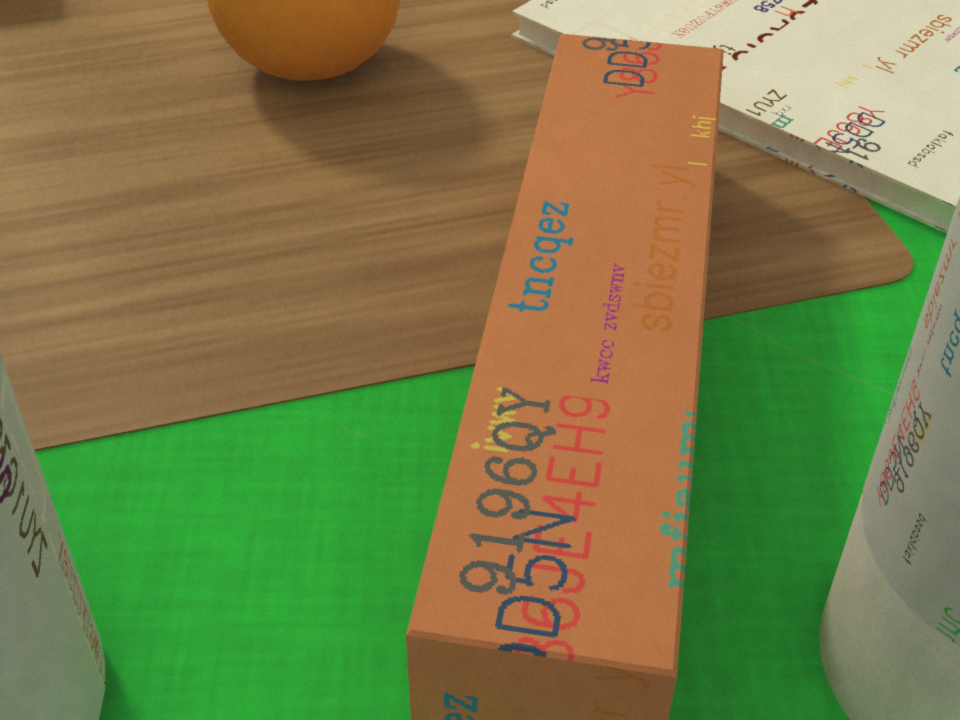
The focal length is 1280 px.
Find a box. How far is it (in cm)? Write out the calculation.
Pixel: (581, 408)
Edges: (473, 375), (697, 392)
Size in pixels = √((697 - 473)² + (392 - 375)²) = 225 px
Physical size ≈ 4.4 cm
Distance from the camera = focal length · physical size / size in pixels = 1280 · 4.4 / 225 = 25.0 cm
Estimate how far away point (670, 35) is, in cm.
40.7
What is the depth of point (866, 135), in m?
0.37
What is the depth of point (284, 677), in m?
0.25
